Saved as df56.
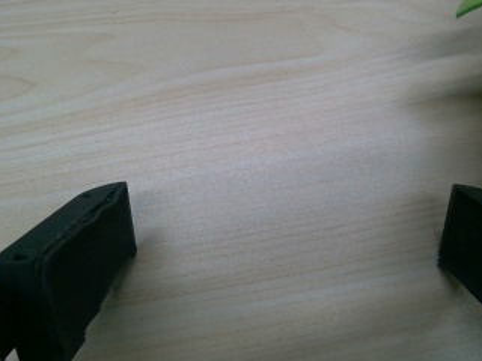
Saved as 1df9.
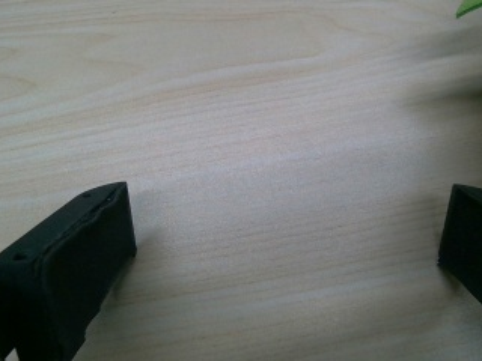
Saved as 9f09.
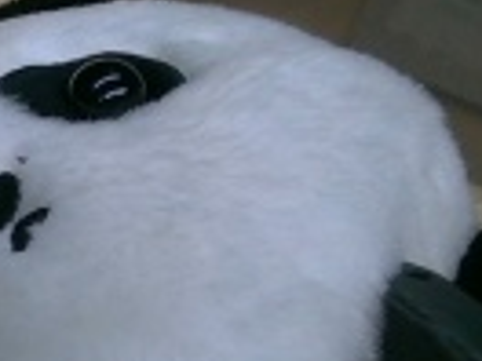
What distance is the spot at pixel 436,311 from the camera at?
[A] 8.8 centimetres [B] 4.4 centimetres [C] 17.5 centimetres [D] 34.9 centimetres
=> A
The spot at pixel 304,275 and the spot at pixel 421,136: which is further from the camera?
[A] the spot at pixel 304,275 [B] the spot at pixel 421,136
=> B
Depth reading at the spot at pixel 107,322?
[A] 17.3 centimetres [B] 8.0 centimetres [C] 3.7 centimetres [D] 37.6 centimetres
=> B
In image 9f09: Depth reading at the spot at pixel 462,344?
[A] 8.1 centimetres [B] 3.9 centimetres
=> A
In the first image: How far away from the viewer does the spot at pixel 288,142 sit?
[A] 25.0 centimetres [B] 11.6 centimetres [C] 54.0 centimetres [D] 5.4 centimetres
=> B
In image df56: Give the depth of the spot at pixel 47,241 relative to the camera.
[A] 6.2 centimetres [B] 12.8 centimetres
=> A
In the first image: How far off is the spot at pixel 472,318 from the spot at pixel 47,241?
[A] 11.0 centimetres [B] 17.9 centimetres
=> A
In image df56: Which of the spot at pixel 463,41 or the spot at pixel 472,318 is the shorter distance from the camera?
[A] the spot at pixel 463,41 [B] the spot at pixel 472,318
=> B
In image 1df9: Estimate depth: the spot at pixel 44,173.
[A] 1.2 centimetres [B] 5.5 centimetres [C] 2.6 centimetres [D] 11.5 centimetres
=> D
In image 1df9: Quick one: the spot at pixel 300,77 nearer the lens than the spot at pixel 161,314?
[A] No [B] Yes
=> A
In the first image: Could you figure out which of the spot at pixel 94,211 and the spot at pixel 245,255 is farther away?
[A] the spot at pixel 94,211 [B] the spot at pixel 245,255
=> B
